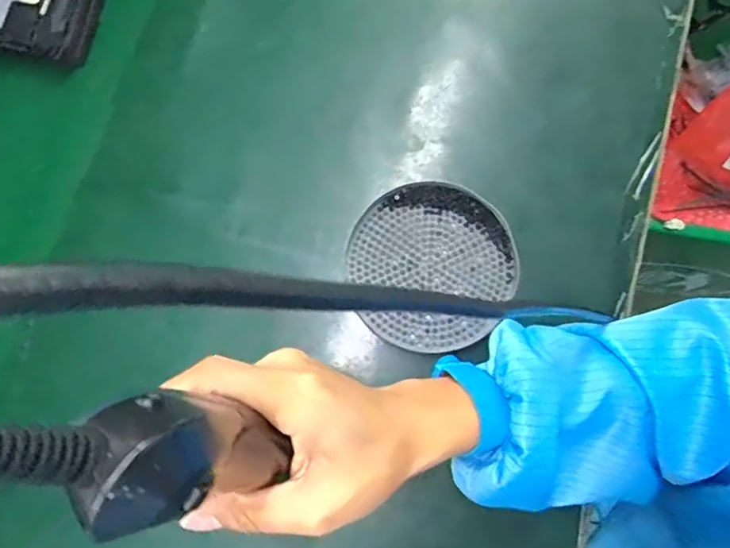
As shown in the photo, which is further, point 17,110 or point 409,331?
point 17,110

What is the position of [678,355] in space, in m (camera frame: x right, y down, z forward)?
(0.179, 0.046, 0.318)

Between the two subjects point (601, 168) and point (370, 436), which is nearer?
point (370, 436)

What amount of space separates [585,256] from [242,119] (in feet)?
0.876

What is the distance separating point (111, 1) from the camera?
454 mm

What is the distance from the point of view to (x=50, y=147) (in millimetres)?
433

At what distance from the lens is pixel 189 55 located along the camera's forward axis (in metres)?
0.437

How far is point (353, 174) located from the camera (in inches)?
16.31

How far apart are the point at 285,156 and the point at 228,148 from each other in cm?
4.2

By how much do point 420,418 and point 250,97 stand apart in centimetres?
27.3

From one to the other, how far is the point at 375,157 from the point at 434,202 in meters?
0.058

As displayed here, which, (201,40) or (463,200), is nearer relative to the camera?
(463,200)

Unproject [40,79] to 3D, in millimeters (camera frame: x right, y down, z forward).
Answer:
(-238, -144, 442)

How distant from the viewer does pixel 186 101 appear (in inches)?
17.01

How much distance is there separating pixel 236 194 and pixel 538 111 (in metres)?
0.232

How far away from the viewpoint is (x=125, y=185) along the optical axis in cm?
43.0

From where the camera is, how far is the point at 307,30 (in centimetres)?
44.6

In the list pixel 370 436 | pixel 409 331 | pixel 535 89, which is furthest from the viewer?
pixel 535 89

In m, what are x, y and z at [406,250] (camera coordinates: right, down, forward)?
(0.029, -0.016, 0.391)

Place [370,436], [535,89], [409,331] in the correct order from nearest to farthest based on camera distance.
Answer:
[370,436] < [409,331] < [535,89]

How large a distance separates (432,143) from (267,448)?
0.250 metres

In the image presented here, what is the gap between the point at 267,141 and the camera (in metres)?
0.423

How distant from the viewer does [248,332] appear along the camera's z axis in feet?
1.329
